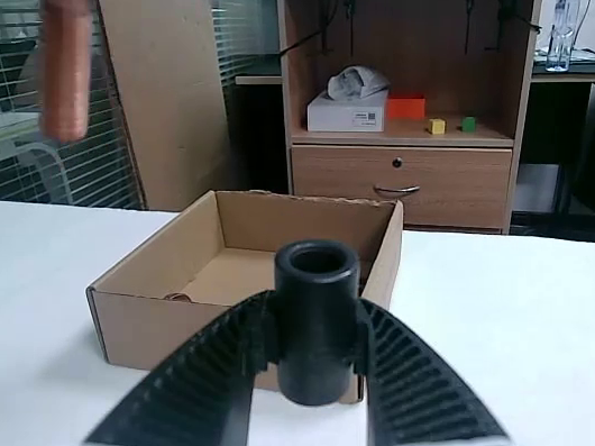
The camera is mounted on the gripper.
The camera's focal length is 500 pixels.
The segment joining the black sleeve located at [318, 321] and the box located at [228, 258] has a length of 31 cm.
The distance from the camera to point [369, 16] is 138 cm.
In this photo, of the box located at [228, 258] and point [435, 198], the more distant one is point [435, 198].
